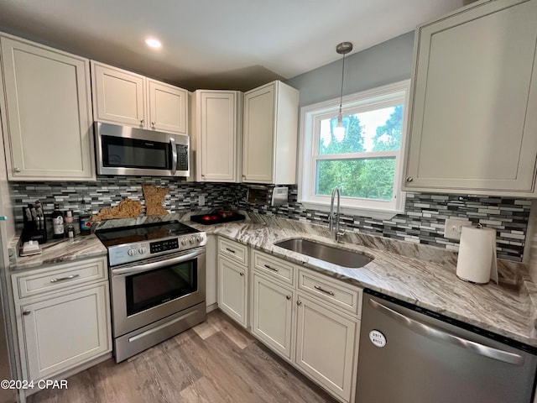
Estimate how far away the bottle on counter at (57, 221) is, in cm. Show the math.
Edges: (57, 203), (59, 238)
Actual size ≈ 27.0 cm
Size in pixels = √((59 − 57)² + (238 − 203)²) = 35 px
Focal length ≈ 220 px
Distance = focal length × actual size ÷ size in pixels = 220 × 27.0 ÷ 35 = 169.7 cm
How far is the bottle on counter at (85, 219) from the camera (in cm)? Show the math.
Edges: (85, 200), (85, 235)
Actual size ≈ 30.8 cm
Size in pixels = 235 − 200 = 35 px
Distance = focal length × actual size ÷ size in pixels = 220 × 30.8 ÷ 35 = 193.6 cm
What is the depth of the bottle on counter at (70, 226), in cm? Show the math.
Edges: (68, 210), (71, 238)
Actual size ≈ 23.3 cm
Size in pixels = √((71 − 68)² + (238 − 210)²) = 28 px
Distance = focal length × actual size ÷ size in pixels = 220 × 23.3 ÷ 28 = 183.1 cm
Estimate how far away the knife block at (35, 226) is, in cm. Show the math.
Edges: (32, 205), (32, 240)
Actual size ≈ 25.8 cm
Size in pixels = 240 − 205 = 35 px
Distance = focal length × actual size ÷ size in pixels = 220 × 25.8 ÷ 35 = 162.2 cm
